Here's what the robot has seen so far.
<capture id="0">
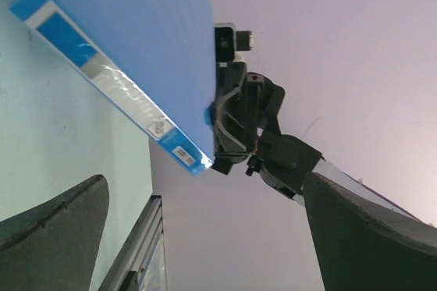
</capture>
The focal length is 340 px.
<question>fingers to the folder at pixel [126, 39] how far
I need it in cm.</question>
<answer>10.2cm</answer>
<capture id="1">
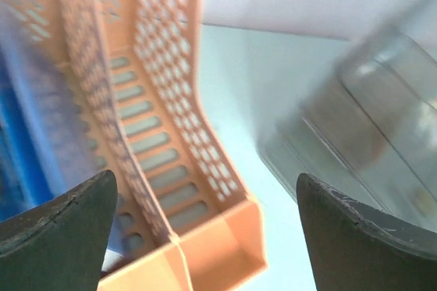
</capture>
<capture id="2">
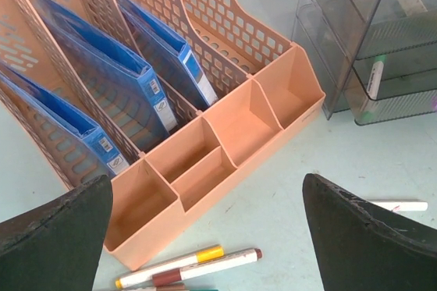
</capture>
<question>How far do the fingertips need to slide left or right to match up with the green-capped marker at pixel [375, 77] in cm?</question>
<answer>right 21.2cm</answer>
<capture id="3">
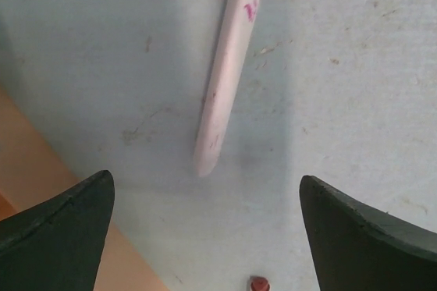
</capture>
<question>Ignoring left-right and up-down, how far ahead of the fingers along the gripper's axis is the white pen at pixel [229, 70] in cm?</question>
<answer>3.9cm</answer>
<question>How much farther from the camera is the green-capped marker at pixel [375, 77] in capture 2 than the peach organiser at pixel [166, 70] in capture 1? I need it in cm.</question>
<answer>5.6cm</answer>
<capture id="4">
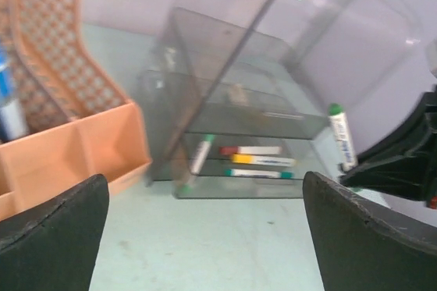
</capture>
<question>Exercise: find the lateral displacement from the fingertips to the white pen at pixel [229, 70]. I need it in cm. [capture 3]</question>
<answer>right 1.1cm</answer>
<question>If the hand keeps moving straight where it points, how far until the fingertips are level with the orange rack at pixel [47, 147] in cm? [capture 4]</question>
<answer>13.2cm</answer>
